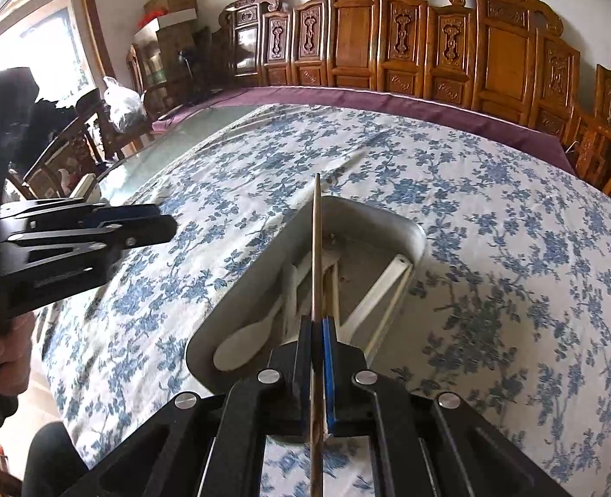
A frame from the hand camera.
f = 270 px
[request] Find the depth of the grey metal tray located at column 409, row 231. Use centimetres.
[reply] 23.3
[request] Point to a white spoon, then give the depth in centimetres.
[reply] column 241, row 348, 21.2 cm
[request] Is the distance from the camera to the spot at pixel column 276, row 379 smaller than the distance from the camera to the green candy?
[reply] Not in the image
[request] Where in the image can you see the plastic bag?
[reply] column 122, row 101
